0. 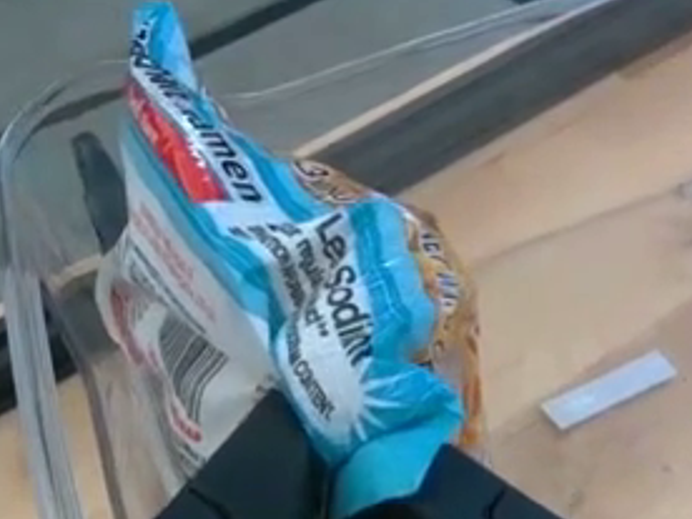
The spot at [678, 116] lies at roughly 31.9 cm from the camera.
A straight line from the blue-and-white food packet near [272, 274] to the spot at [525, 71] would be 24.9 cm long.
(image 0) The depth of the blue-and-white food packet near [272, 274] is 9.6 cm.
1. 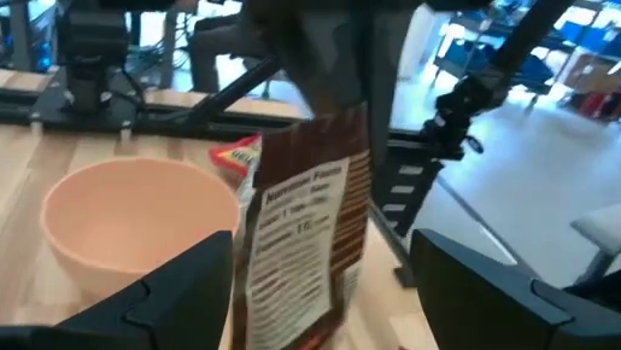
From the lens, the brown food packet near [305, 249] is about 12.0 cm away.
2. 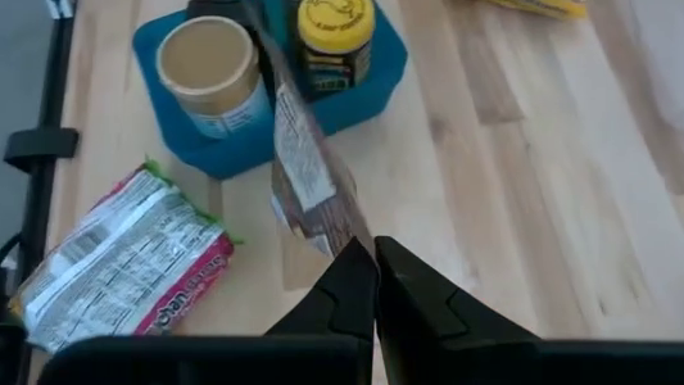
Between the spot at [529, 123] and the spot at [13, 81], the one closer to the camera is the spot at [529, 123].
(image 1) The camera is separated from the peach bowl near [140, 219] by 36.2 cm.
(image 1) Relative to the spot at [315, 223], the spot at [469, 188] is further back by 256.7 cm.
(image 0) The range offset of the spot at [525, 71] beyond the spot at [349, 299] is 22.9 cm.
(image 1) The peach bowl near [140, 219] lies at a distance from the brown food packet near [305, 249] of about 29.1 cm.
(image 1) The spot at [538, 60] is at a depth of 455.6 cm.
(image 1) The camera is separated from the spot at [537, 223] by 248.8 cm.
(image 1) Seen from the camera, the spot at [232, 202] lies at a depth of 34.0 cm.
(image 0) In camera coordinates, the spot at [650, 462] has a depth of 22.5 cm.
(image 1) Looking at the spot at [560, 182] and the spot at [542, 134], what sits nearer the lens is the spot at [560, 182].
